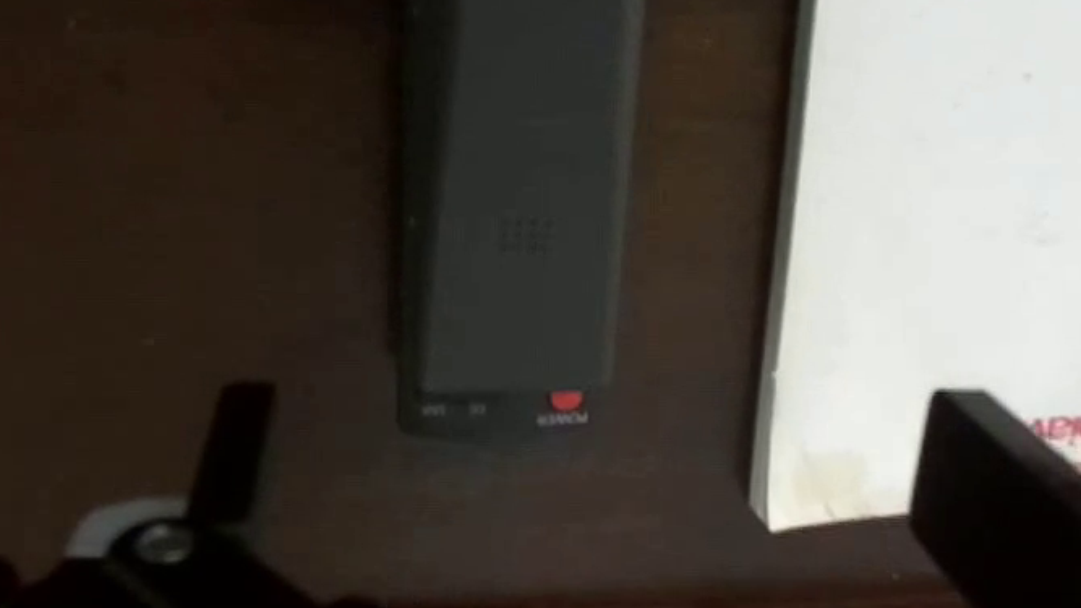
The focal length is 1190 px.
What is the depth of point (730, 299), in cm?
31.0
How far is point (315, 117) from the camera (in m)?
0.284
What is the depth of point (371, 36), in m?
0.275
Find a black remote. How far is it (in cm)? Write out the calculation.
Pixel: (532, 70)
Edges: (399, 62), (638, 70)
Apparent size = sqrt((638 - 399)**2 + (70 - 62)**2) = 239 px
Real size ~ 5.1 cm
Distance = focal length * real size / apparent size = 1190 * 5.1 / 239 = 25.4 cm
